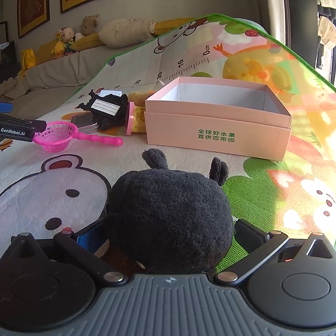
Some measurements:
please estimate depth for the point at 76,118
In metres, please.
about 0.374 m
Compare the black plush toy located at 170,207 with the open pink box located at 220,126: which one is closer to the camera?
the black plush toy
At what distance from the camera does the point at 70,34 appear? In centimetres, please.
about 125.0 cm
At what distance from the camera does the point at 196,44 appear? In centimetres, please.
about 54.1 cm
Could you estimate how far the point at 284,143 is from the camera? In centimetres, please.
about 22.3 cm
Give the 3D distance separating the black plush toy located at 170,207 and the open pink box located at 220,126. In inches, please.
about 6.8 in
